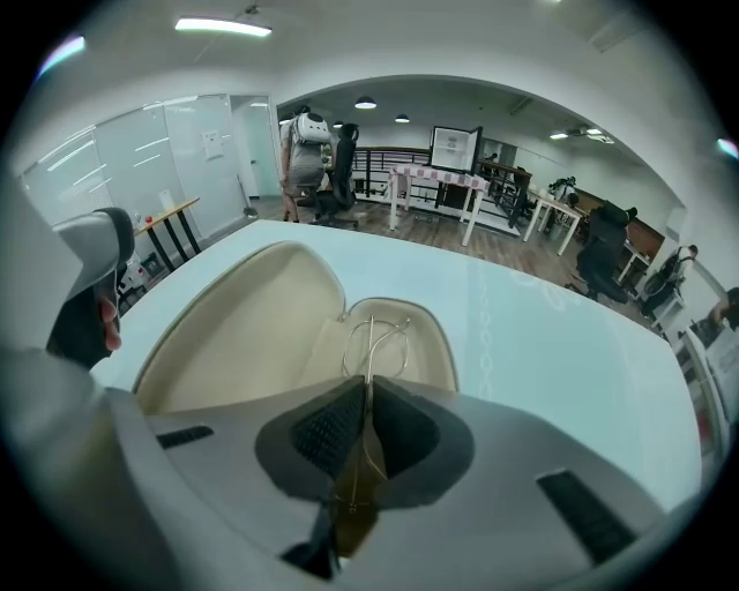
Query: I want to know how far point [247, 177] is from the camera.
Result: 3.23m
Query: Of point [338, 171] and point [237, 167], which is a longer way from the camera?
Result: point [237, 167]
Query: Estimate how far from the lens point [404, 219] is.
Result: 2.34m
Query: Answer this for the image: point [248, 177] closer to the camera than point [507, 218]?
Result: no
